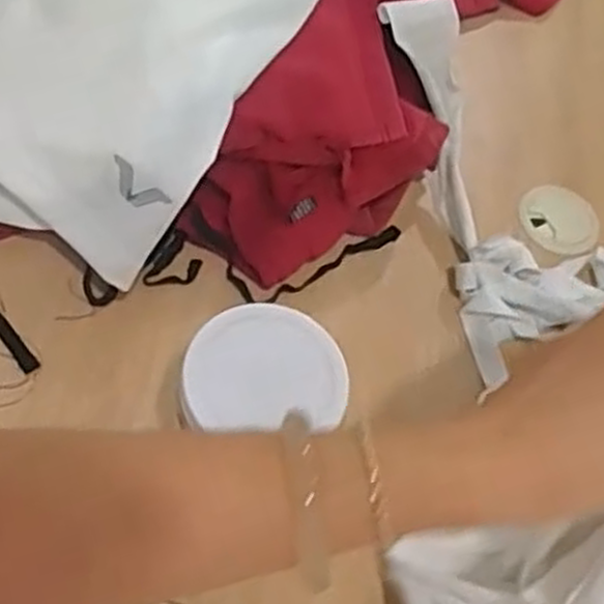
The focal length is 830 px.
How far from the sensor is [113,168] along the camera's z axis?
528mm

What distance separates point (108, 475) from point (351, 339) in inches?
12.87

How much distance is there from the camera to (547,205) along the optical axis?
70.1 cm

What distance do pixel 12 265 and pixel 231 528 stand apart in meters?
0.356

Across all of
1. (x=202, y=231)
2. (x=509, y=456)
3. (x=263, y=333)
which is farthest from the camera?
(x=202, y=231)

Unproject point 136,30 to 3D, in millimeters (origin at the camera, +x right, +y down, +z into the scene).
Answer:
(-106, -175, 517)

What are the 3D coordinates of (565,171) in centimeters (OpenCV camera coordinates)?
(22.7, -11.5, 74.1)

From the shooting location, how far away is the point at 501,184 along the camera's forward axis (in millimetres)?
714

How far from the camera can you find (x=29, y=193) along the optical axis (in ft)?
1.767

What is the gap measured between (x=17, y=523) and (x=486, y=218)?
494 mm

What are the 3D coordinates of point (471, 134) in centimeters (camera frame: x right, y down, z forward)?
(14.5, -14.6, 72.5)

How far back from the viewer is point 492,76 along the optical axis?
0.764m

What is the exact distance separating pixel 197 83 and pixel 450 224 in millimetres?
252

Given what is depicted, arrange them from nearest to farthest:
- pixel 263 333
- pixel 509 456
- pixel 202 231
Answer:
pixel 509 456 < pixel 263 333 < pixel 202 231

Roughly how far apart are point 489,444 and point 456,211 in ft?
1.203

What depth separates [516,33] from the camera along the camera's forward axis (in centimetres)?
79.8

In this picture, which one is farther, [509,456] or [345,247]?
[345,247]

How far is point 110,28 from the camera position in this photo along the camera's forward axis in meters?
0.513

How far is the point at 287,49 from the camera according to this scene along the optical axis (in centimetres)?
56.5

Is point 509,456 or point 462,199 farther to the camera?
point 462,199

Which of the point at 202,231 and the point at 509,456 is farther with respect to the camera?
the point at 202,231

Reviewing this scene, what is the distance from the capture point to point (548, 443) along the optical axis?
324 millimetres

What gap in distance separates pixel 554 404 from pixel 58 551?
197 millimetres
